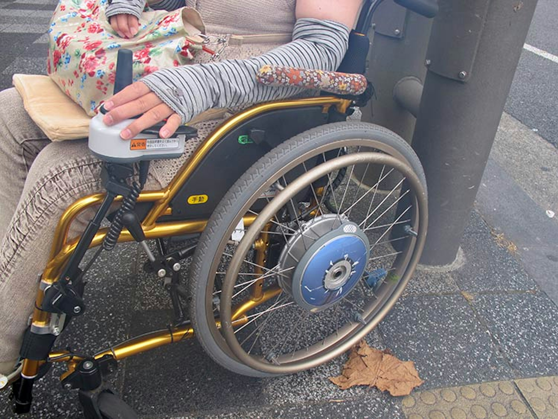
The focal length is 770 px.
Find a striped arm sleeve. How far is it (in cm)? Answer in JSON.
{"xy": [243, 73], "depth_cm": 160.0}
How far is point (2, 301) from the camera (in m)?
1.580
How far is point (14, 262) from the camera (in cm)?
157.4
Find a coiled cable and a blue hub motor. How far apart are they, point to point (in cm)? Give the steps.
Coiled cable: pixel (119, 216), depth ~ 153.4 cm
Blue hub motor: pixel (323, 261), depth ~ 176.5 cm
Offset across the image ~ 43.2 cm
Depth offset = 176.5 - 153.4 = 23.1 cm
Straight-line distance = sqrt(offset across the image**2 + depth offset**2) = sqrt(43.2**2 + 23.1**2) = 49.0 cm
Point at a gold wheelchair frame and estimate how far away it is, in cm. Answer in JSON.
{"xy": [155, 232], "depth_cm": 163.2}
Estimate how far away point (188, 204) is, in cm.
167.1
